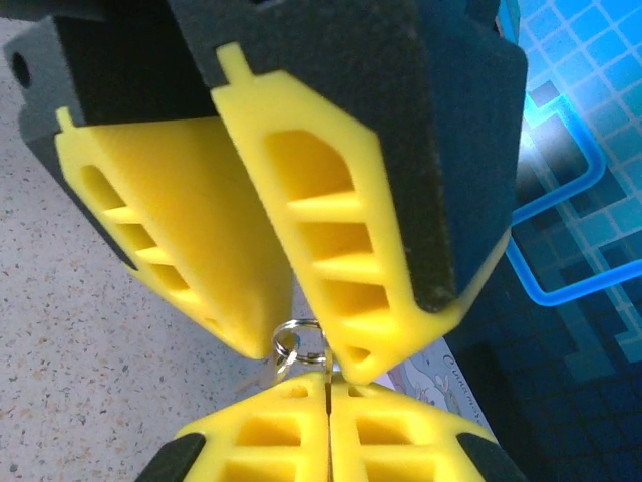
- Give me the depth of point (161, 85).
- 2.9 in
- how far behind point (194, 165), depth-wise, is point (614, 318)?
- 15.0 in
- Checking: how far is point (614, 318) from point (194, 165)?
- 21.4 in
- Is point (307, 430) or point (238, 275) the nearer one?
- point (307, 430)
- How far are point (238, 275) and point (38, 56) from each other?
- 2.1 in
